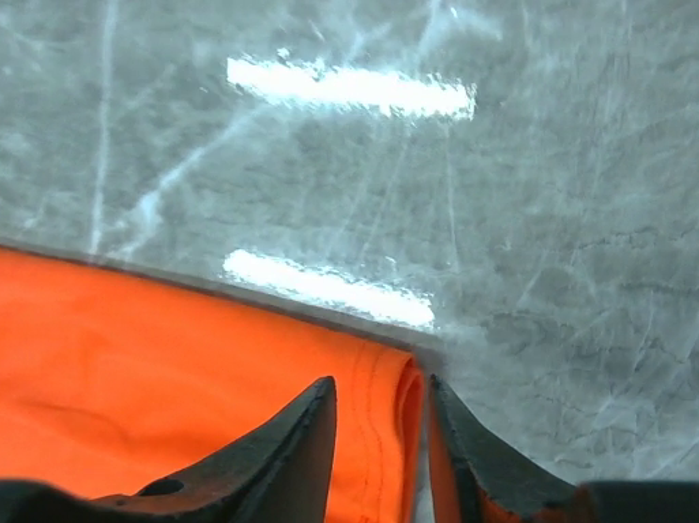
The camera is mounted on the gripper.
(1) What is the fingertip distance to the orange fabric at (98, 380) in centimetres? Answer in a sentence.
Solution: The orange fabric is located 17.9 centimetres from the end effector's fingertips.
